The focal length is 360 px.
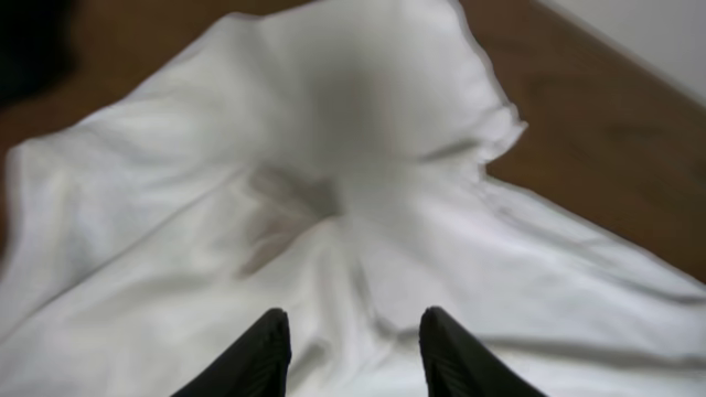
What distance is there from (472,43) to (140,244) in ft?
0.999

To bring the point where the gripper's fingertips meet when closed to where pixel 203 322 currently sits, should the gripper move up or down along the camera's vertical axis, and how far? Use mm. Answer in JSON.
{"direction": "down", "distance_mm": 37}

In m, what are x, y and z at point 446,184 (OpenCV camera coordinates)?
(0.070, -0.011, 0.281)

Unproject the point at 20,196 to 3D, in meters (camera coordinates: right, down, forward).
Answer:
(-0.179, -0.001, 0.189)

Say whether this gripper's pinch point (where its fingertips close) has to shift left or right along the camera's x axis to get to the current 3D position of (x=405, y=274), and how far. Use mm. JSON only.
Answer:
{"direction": "right", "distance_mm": 36}

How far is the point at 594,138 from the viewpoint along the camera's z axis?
35.2 centimetres

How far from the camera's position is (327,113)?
0.259 metres

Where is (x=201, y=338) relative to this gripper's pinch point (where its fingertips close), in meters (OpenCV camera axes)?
(-0.087, 0.045, 0.107)

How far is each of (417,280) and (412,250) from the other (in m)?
0.022

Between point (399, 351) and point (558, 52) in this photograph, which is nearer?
point (399, 351)

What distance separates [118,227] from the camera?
20.0cm

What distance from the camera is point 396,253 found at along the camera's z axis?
0.841 ft

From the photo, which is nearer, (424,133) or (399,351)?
(399,351)

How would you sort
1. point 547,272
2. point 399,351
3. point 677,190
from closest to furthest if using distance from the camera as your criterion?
1. point 399,351
2. point 547,272
3. point 677,190

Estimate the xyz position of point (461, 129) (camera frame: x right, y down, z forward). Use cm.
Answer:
(8.7, -5.8, 29.7)

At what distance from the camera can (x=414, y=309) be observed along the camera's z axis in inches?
9.96

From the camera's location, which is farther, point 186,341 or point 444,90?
point 444,90

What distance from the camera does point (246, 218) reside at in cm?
22.4

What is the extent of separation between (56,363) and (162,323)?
48 mm

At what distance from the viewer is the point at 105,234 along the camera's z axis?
19.7 centimetres

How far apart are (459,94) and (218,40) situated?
19.2 centimetres

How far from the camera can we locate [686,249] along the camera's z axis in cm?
37.0

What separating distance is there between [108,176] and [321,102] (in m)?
0.141

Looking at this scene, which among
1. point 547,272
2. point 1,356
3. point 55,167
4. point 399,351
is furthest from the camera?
point 547,272

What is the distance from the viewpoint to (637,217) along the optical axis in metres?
0.353

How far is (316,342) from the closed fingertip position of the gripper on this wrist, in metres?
0.142

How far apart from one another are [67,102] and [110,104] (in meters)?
0.021
